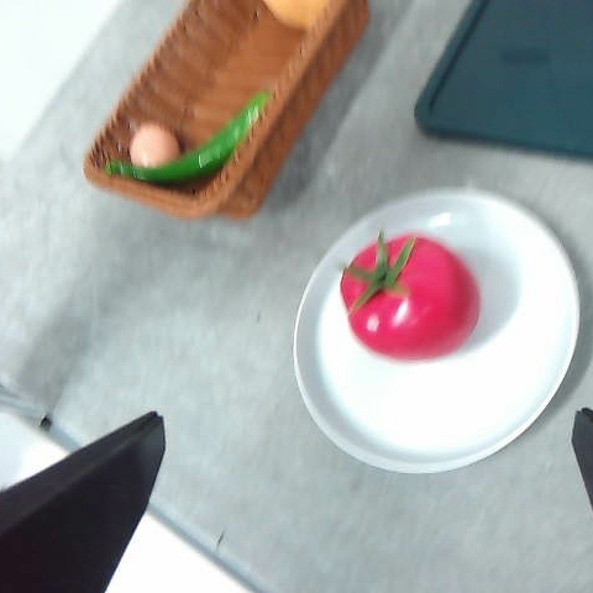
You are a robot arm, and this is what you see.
1. Is my end effector aligned on the tomato inside 0.03 metres? Return JSON.
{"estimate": false}
2. Does the end effector have to travel left to line up with the green pepper? Return JSON.
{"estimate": true}
3. From the fingertips, how far forward (along the gripper axis) is the white plate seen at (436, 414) in meters? Return JSON.
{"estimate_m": 0.183}
4. The white plate, left or right of the fingertips, and how much in meters? Return JSON. Positive means left.
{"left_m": -0.041}
